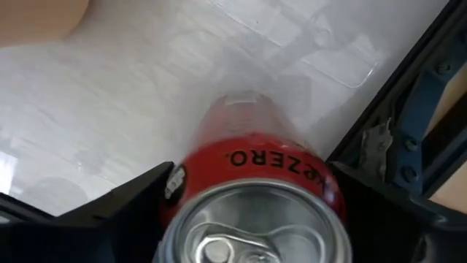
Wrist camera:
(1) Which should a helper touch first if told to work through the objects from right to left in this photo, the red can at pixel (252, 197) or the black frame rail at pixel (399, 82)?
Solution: the black frame rail
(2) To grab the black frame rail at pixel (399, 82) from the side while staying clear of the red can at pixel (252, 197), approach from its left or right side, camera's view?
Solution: right
